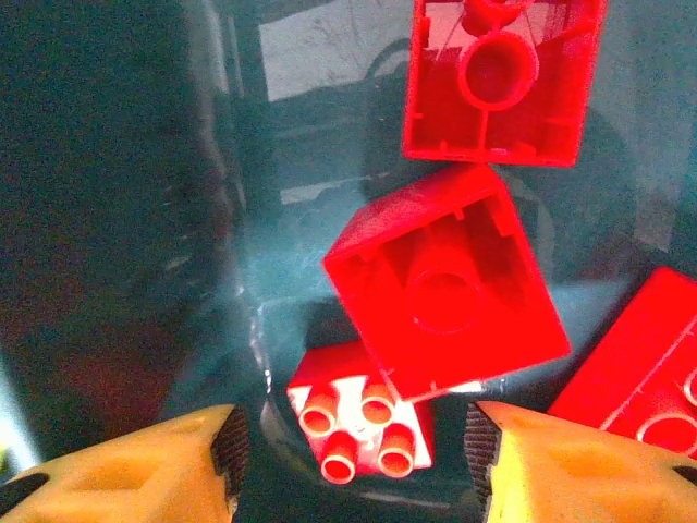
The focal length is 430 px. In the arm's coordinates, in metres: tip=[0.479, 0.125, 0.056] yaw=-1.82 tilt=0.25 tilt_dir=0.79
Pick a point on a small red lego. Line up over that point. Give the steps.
Small red lego: pixel (359, 430)
Spot straight below the gripper: (368, 387)
Error right in the picture ≈ -0.002 m
Error up in the picture ≈ -0.015 m
Picture right, in the arm's axes = (cos(yaw), sin(yaw)) = (cos(-1.82), sin(-1.82)) = (-0.247, -0.969)
Picture up, in the arm's axes = (-sin(yaw), cos(yaw)) = (0.969, -0.247)
Move = error right × picture right + error up × picture up = -0.002 × (-0.247, -0.969) + (-0.015) × (0.969, -0.247) = (-0.014, 0.006) m
New position = tip + move = (0.479, 0.125) + (-0.014, 0.006) = (0.465, 0.131) m
Distance to move = √((-0.014)² + 0.006²) = 0.015 m
Lined up to begin with (within 0.02 m)? 0.015 < 0.02, so yes
